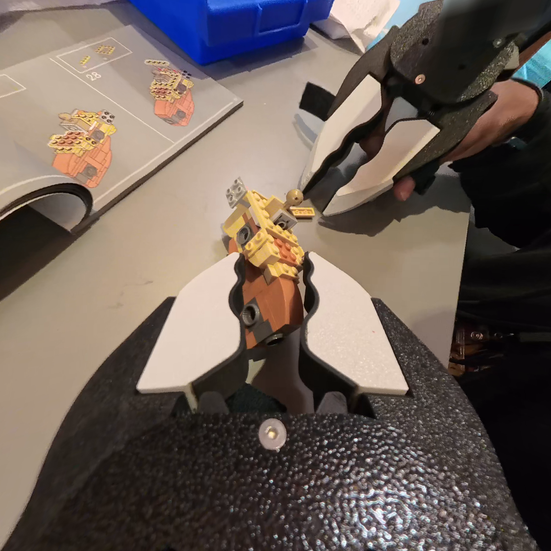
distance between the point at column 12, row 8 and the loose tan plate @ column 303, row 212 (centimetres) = 29
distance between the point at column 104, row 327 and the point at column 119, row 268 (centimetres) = 4
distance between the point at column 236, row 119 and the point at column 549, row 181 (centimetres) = 31
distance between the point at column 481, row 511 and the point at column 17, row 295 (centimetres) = 20
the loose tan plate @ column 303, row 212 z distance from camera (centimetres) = 20
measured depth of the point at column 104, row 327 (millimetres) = 132
